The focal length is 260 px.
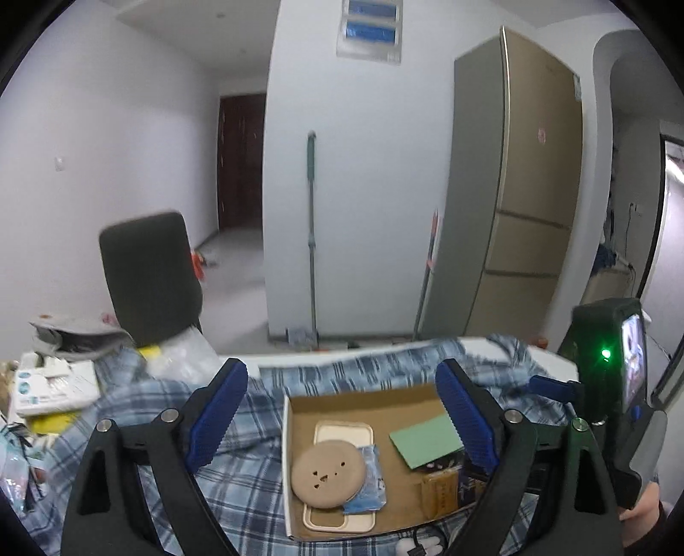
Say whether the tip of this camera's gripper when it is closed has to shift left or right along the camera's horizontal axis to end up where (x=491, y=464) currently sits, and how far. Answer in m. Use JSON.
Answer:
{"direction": "right", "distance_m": 0.044}

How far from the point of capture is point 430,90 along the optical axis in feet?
3.31

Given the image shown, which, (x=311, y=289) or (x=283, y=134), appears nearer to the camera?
(x=283, y=134)

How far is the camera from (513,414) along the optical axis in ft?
0.22

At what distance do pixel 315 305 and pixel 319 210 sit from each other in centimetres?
53.2

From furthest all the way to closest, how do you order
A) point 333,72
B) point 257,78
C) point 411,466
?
point 257,78
point 333,72
point 411,466

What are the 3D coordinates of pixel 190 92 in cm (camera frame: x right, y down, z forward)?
(-175.0, -227.5, 202.2)

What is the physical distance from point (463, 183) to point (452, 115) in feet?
1.36

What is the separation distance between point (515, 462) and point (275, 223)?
52.52 inches

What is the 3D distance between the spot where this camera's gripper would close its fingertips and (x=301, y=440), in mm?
222

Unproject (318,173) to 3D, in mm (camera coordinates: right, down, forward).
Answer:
(-112, -557, 1183)

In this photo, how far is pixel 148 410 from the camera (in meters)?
0.20

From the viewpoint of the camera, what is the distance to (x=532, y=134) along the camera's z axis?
2.237ft

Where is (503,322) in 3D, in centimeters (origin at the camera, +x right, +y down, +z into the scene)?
(76.3, 15.8, 106.4)

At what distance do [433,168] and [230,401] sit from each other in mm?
1403

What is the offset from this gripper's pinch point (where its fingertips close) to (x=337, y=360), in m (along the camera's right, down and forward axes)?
(-0.007, 0.087, 0.307)

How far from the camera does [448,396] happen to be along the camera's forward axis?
97 millimetres

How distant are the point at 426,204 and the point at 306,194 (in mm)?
622

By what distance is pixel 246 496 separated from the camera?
0.21 meters

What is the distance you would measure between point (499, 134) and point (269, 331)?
5.168ft

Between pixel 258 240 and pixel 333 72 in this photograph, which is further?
pixel 258 240

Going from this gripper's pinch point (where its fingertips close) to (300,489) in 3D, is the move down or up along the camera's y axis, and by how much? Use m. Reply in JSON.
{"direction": "down", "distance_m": 0.164}

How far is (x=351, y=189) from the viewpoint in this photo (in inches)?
48.43

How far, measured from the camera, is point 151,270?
0.76 meters

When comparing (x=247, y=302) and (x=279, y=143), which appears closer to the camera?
(x=279, y=143)

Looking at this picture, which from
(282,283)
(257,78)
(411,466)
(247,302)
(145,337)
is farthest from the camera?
(257,78)

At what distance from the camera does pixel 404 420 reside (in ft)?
1.06
